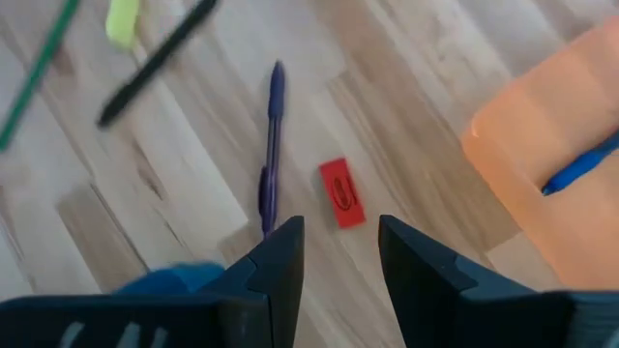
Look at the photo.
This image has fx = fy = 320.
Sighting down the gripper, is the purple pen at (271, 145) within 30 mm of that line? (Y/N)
N

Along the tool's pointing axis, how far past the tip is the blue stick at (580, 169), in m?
roughly 0.105 m

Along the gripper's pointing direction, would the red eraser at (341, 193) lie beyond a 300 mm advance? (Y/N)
N

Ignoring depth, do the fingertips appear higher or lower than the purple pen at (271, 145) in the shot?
lower

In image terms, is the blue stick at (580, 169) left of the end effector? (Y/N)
N

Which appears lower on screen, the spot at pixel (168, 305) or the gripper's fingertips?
the spot at pixel (168, 305)

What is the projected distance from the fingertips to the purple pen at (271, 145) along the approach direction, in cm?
roughly 13.4 cm

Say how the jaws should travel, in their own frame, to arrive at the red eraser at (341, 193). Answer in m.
right by 0.008 m, down by 0.038 m, forward by 0.115 m

